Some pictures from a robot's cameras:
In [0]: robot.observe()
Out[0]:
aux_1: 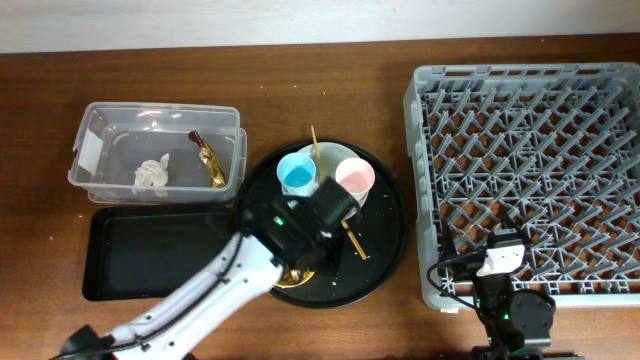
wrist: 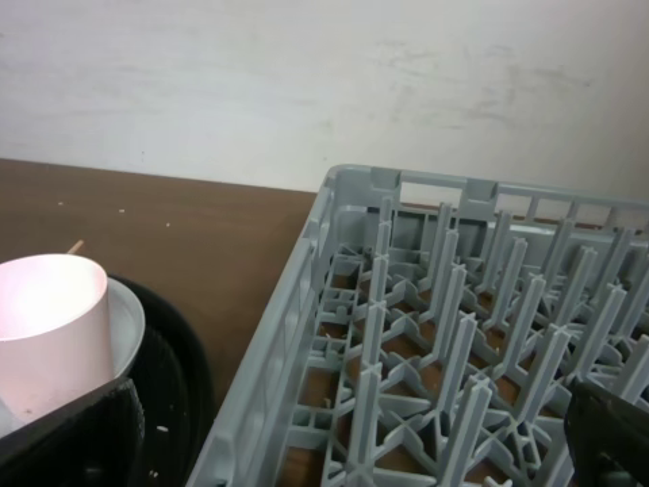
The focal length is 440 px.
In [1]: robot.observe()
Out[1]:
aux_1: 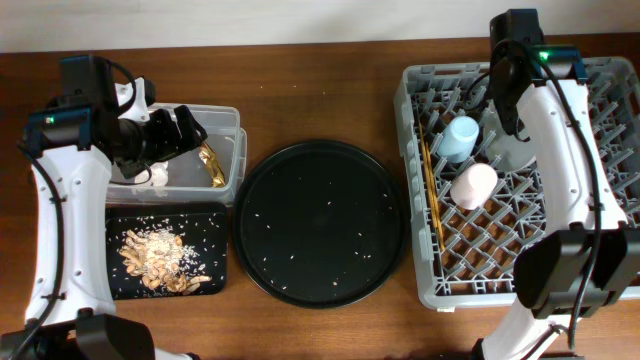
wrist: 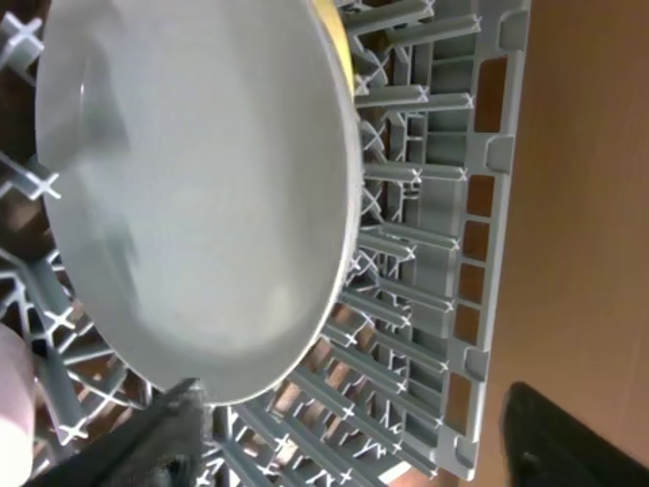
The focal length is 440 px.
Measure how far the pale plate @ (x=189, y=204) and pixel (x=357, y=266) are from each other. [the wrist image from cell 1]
20.8 cm.

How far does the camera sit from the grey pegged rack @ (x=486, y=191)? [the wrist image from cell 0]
43.2 cm.

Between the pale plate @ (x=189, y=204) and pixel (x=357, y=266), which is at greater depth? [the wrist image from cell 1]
Pixel (x=357, y=266).

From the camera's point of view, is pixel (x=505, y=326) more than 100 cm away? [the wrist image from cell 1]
No.

